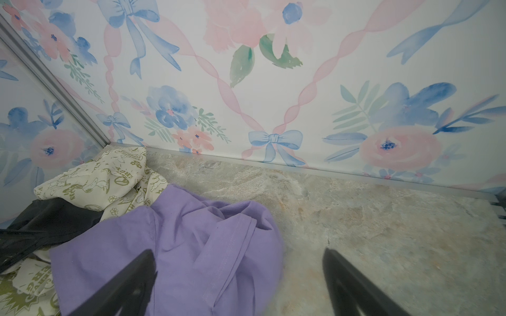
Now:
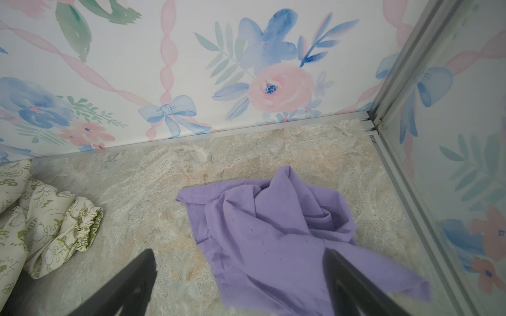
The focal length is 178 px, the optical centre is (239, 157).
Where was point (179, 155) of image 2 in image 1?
[273, 181]
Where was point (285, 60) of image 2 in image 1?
[420, 124]
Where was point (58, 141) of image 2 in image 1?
[168, 138]
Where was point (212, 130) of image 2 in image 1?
[304, 166]
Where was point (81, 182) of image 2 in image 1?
[181, 179]
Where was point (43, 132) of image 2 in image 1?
[162, 129]
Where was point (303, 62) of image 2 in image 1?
[440, 130]
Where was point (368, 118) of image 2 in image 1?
[497, 203]
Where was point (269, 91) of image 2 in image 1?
[385, 147]
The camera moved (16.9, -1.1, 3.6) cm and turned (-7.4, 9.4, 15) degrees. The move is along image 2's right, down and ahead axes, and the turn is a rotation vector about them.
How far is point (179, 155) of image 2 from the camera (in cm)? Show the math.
In image 1: (273, 181)
Lens distortion: small
With the camera's turn undone = (273, 181) rotated by (7.4, -9.4, -15) degrees = (245, 152)
Disparity in x = 245 - 179 = 66 px
Pixels from centre = 245 - 239 = 6 px
Depth = (focal length * move right - pixels from centre * move ahead) / disparity = (178 * 16.9 - 6 * 3.6) / 66 = (3008.2 - 21.6) / 66 = 2986.6 / 66 = 45.3 cm
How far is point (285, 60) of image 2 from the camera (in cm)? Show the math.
In image 1: (420, 124)
Lens distortion: small, but non-square pixels can throw off triangulation
Estimated depth: about 34.3 cm
